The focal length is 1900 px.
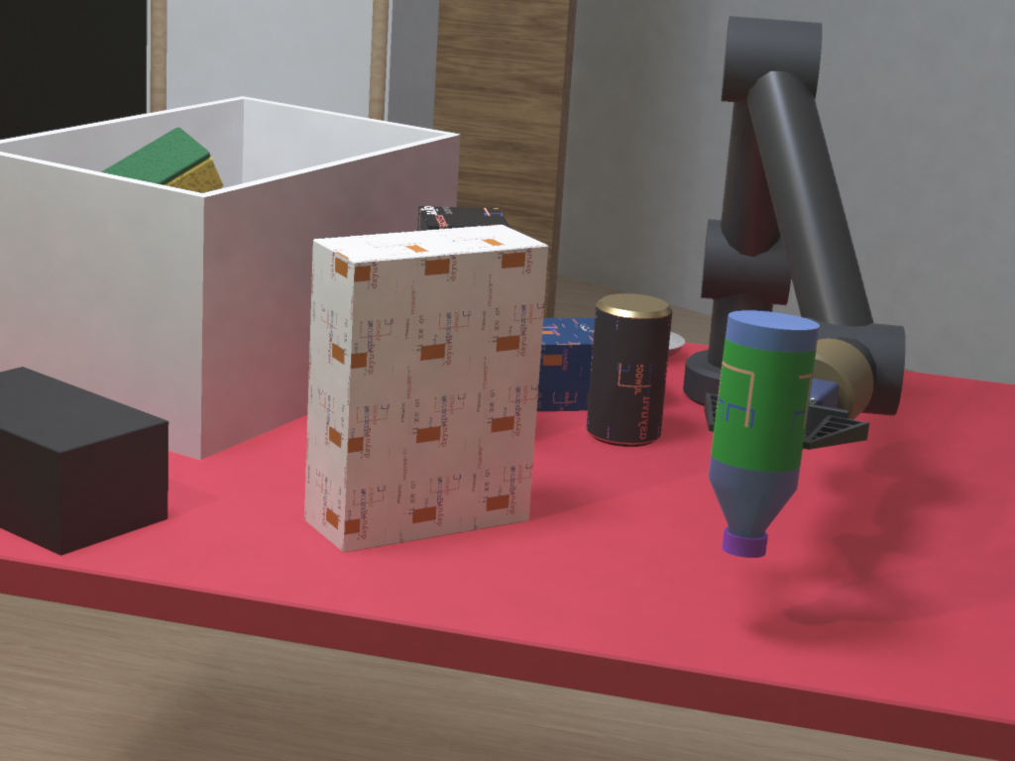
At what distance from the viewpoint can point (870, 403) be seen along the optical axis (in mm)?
1521

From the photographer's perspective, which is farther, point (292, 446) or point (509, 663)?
point (292, 446)

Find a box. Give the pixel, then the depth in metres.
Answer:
(76,464), 1.346 metres

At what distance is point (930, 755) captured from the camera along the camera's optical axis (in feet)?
8.295

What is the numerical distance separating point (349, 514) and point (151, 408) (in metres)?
0.268

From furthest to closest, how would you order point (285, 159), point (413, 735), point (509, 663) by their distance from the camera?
1. point (413, 735)
2. point (285, 159)
3. point (509, 663)

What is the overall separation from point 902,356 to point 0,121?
265.1 cm

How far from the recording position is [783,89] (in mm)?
1599

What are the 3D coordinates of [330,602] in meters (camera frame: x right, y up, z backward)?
(-0.122, -0.153, -1.310)

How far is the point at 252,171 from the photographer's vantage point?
75.94 inches

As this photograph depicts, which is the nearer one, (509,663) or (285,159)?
(509,663)

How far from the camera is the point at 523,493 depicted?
146.3cm

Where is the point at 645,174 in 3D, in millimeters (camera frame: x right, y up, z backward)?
(332, 494, -4563)

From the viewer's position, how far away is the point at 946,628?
133.2 cm

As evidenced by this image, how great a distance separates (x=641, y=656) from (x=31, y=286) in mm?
656

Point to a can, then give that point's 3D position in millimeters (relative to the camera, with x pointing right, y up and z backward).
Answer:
(628, 370), at (104, 9, -1623)

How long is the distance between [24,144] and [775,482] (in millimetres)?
772

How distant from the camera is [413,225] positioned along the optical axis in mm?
1764

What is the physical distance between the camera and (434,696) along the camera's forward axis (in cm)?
260.1
